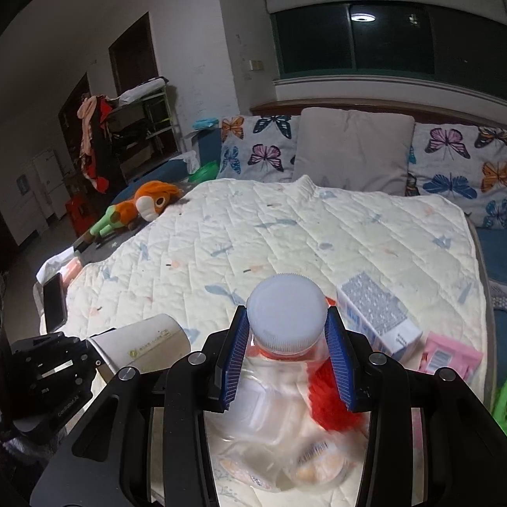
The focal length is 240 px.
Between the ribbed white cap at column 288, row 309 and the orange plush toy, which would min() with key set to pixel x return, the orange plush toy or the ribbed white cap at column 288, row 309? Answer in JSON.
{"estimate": "the orange plush toy"}
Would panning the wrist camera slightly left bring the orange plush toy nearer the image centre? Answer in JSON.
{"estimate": "yes"}
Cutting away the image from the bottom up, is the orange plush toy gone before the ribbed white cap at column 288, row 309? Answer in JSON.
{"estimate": "no"}
